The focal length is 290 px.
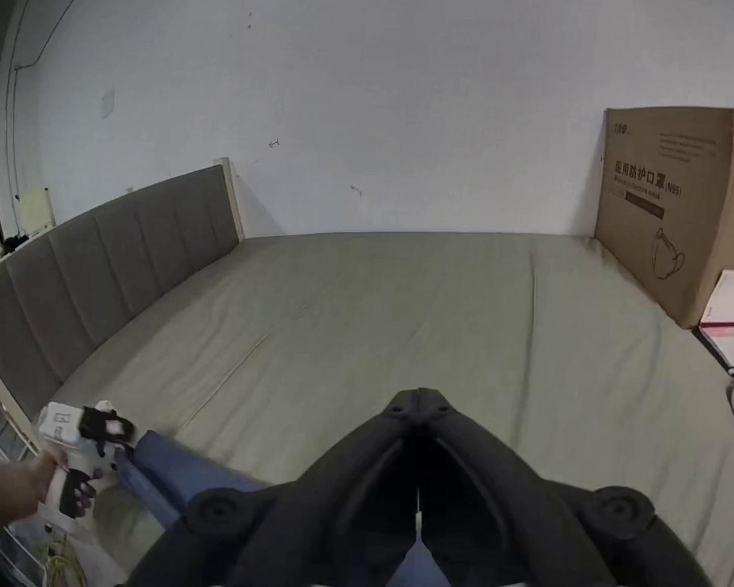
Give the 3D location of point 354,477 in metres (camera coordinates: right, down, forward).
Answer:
(-0.005, 0.047, 0.066)

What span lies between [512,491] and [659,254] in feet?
2.696

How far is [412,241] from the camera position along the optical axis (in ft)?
3.160

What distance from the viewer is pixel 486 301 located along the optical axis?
0.589m

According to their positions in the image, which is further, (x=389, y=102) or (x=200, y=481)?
(x=389, y=102)

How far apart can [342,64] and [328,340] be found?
92.7cm

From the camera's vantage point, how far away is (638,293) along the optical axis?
0.511m

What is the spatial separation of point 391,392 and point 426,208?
0.768 m

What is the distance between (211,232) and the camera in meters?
1.073

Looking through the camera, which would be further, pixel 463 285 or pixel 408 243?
pixel 408 243

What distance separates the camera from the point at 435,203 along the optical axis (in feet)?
3.250

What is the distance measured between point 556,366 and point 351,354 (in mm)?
353

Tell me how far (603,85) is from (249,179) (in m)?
1.444

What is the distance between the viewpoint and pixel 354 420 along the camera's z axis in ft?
1.268

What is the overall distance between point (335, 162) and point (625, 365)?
1071 millimetres

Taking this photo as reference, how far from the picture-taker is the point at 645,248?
0.527m

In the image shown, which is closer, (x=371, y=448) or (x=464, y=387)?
(x=371, y=448)

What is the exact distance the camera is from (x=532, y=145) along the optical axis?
2.569 ft

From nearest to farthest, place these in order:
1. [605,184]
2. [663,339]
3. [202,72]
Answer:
[663,339] → [605,184] → [202,72]

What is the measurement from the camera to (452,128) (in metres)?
0.837

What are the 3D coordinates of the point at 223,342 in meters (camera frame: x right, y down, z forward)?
(-0.313, 0.107, 0.582)

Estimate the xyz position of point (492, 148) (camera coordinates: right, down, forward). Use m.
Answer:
(0.413, -0.495, 0.832)

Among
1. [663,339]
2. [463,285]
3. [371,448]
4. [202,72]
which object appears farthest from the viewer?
[202,72]
